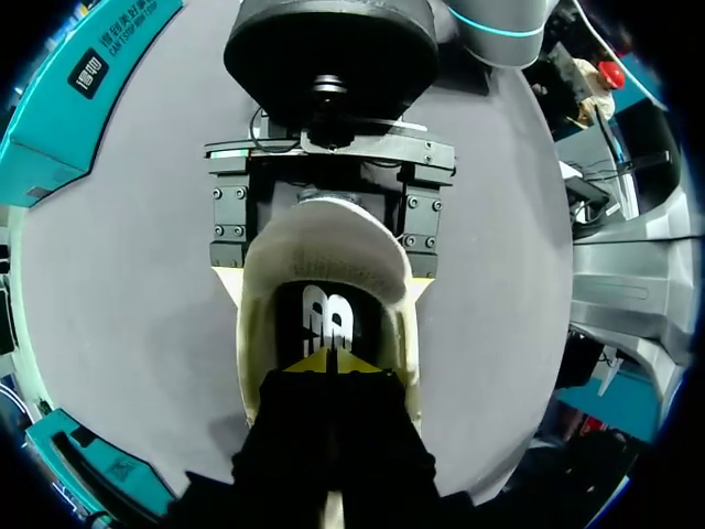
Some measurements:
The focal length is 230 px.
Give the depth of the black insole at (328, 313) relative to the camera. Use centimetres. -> Measured from the camera, the black insole at (328, 313) is 12.6 cm away.
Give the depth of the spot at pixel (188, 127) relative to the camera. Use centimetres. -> Measured from the camera, the spot at pixel (188, 127) is 14.8 cm away.
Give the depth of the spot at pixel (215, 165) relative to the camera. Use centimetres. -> Measured from the camera, the spot at pixel (215, 165) is 10.3 cm away.
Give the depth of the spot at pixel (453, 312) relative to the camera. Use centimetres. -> Measured from the camera, the spot at pixel (453, 312) is 18.2 cm away.
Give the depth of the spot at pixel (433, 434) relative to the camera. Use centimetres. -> Measured from the camera, the spot at pixel (433, 434) is 18.4 cm away.
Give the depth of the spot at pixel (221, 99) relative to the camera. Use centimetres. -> Measured from the camera, the spot at pixel (221, 99) is 15.2 cm away.
